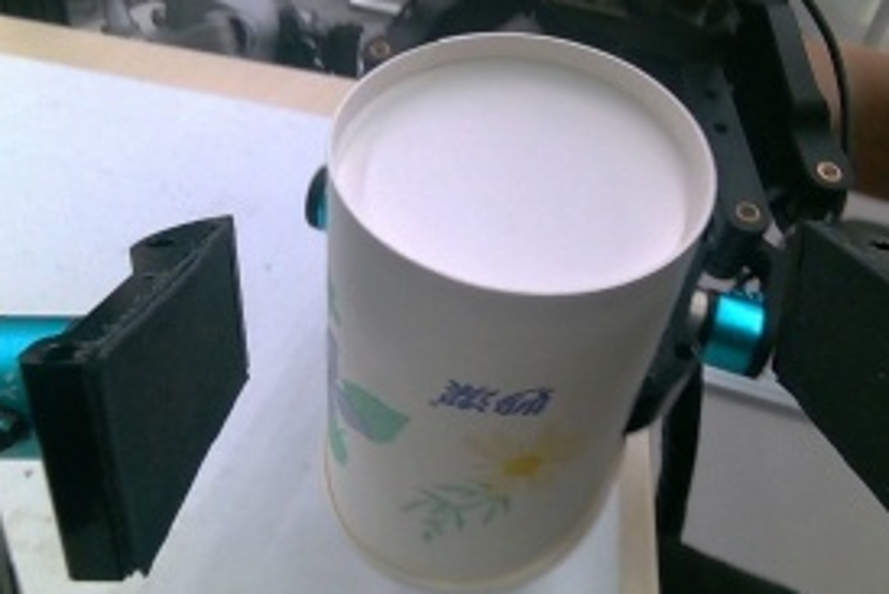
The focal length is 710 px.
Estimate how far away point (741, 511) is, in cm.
101.4
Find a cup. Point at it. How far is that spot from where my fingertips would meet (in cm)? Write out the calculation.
Where the fingertips would meet: at (512, 288), depth ≈ 11.2 cm
Cup: at (520, 193), depth ≈ 9.9 cm
Ahead = object depth − fingertip depth = 9.9 − 11.2 = -1.3 cm
Right of the fingertips ≈ 0.0 cm
Down from the fingertips ≈ -1.4 cm
Total distance = √(ahead² + right² + down²) = √((-1.3)² + 0.0² + (-1.4)²) = 1.9 cm
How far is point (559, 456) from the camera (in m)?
0.114
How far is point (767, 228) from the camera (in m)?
0.144
